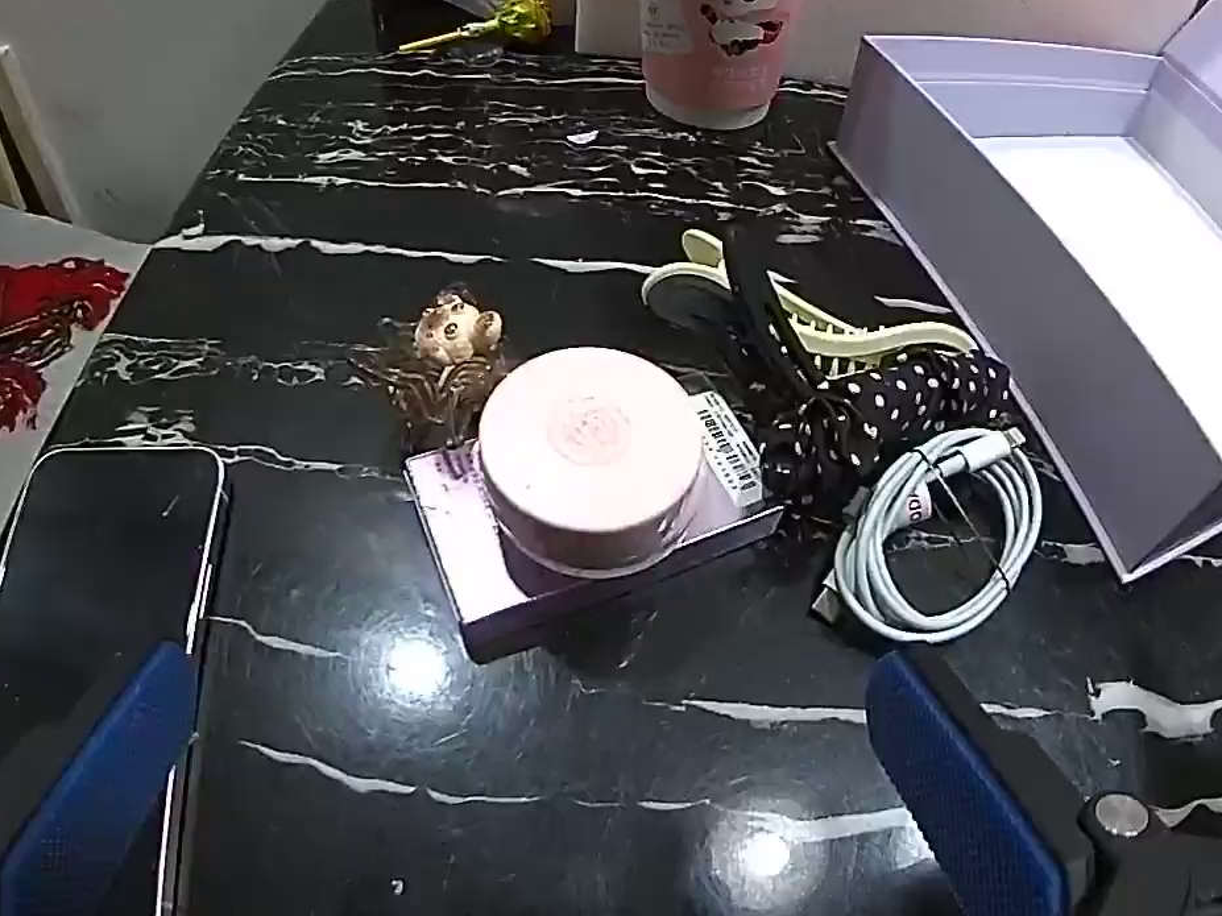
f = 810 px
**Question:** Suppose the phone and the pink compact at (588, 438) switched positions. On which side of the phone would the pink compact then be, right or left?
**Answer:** left

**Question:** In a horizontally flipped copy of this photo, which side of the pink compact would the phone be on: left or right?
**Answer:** right

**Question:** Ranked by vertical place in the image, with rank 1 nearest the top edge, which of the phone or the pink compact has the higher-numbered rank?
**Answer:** the phone

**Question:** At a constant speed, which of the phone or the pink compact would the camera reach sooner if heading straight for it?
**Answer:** the phone

